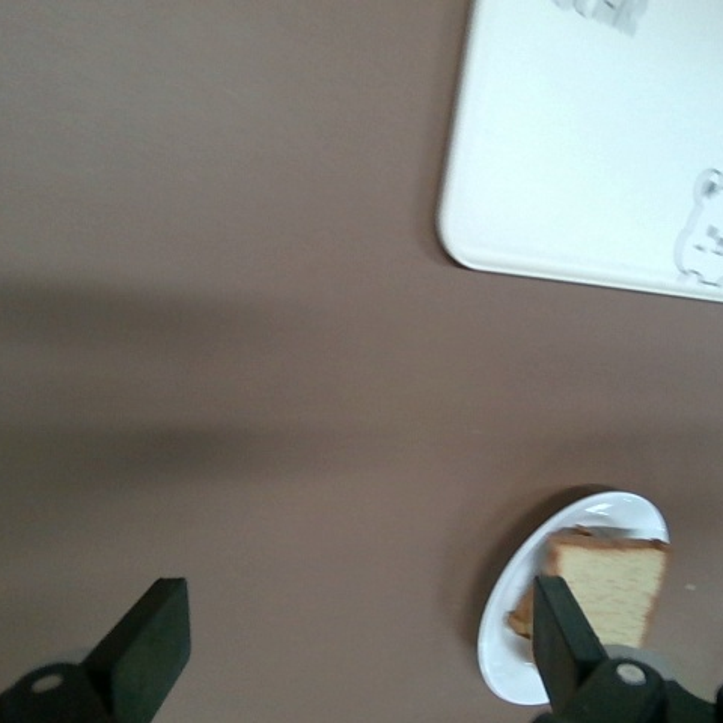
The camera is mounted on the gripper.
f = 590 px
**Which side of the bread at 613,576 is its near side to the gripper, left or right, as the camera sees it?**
left

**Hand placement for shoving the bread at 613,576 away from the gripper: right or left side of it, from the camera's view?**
left

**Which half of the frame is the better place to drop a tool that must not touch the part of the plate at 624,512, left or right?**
left

